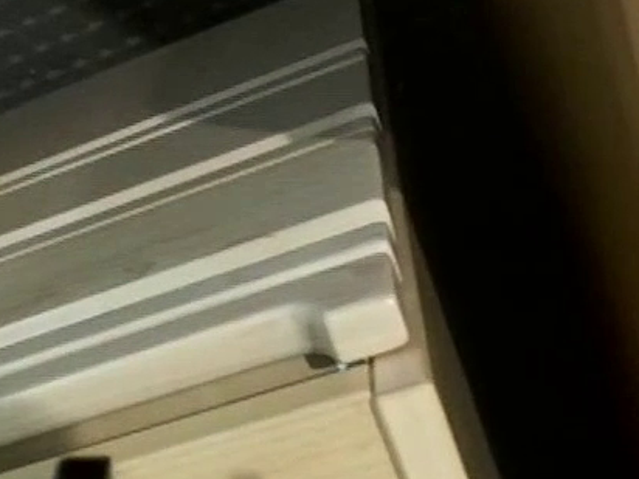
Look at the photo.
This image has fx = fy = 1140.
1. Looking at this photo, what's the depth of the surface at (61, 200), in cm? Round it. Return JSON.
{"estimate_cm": 63}
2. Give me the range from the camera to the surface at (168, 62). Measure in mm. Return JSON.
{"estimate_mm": 921}
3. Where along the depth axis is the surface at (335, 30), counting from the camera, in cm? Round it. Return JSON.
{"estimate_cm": 77}
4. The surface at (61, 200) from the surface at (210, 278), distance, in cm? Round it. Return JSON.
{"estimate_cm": 24}
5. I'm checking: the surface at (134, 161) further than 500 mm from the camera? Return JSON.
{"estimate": true}
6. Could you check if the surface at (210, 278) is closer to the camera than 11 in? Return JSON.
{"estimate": false}
